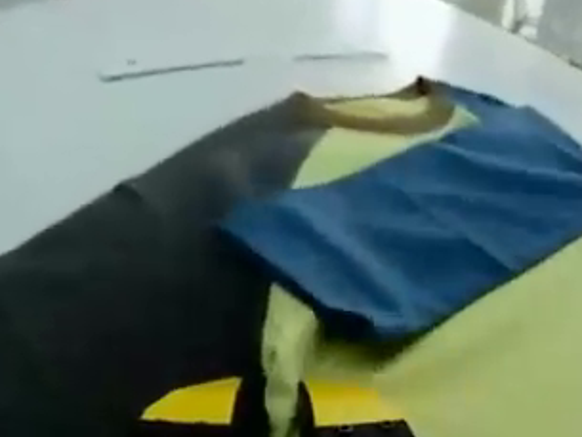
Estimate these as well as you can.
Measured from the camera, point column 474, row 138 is 246 millimeters away.
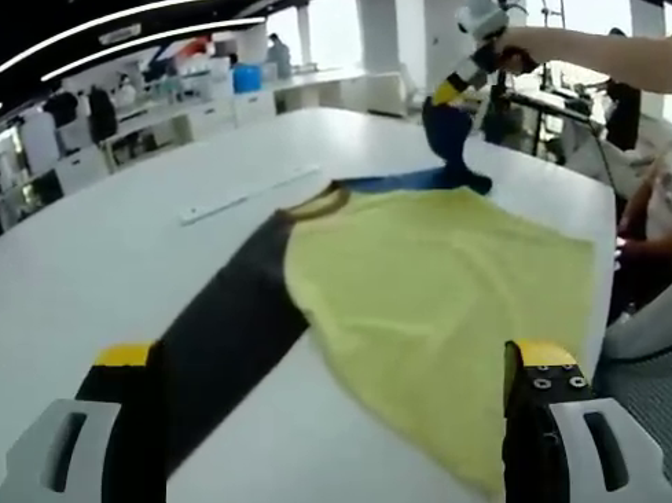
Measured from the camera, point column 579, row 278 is 274 millimeters away.
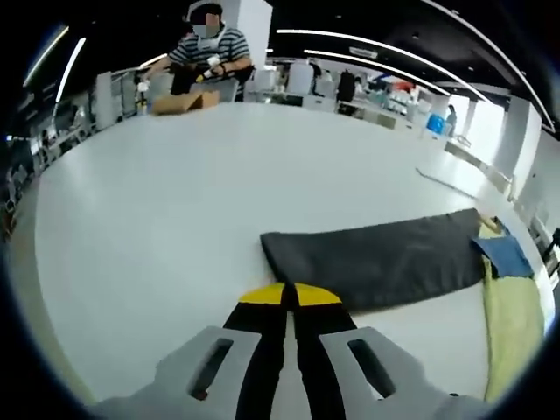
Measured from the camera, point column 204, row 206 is 238 millimeters away.
